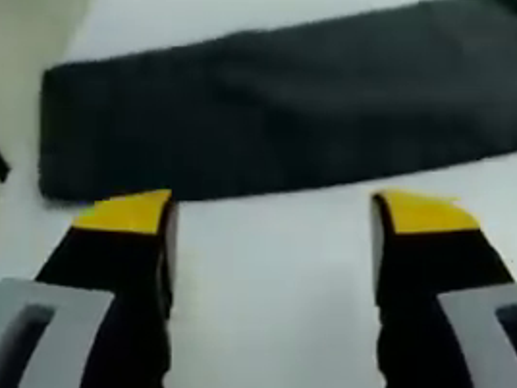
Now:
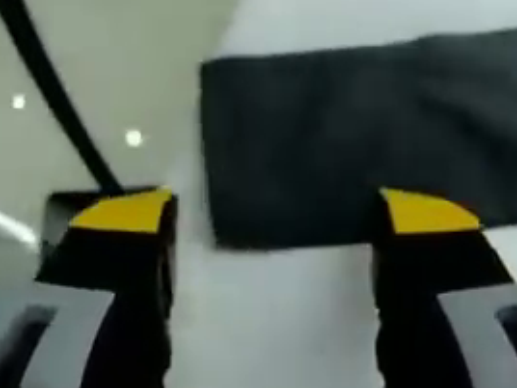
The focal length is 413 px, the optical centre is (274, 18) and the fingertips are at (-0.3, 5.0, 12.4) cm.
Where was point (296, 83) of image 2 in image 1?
[121, 82]
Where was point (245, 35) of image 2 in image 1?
[88, 42]
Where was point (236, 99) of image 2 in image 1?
[69, 100]
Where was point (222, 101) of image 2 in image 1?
[57, 102]
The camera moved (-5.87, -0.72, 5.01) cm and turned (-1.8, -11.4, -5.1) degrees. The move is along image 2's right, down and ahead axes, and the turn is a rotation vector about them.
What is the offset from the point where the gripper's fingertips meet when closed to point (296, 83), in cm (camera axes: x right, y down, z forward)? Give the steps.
In image 1: (121, 82)
Lens distortion: too large to triangulate
Depth ≈ 18.7 cm
Right of the camera = (x − centre x) × depth / focal length = (296 − 274) × 18.7 / 413 = 1.0 cm
Down from the camera = (y − centre y) × depth / focal length = (83 − 18) × 18.7 / 413 = 2.9 cm
From the fingertips = (right, down, depth) − fingertips = (1.0, 2.9, 18.7) − (-0.3, 5.0, 12.4) = (1.3, -2.1, 6.3) cm
Is that point where the fingertips would close? no
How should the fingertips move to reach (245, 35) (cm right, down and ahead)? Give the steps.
In image 1: (88, 42)
Lens distortion: too large to triangulate
Depth ≈ 21.7 cm
Right of the camera = (x − centre x) × depth / focal length = (245 − 274) × 21.7 / 413 = -1.5 cm
Down from the camera = (y − centre y) × depth / focal length = (35 − 18) × 21.7 / 413 = 0.9 cm
From the fingertips = (right, down, depth) − fingertips = (-1.5, 0.9, 21.7) − (-0.3, 5.0, 12.4) = (-1.2, -4.1, 9.3) cm
Is that point where the fingertips would close? no
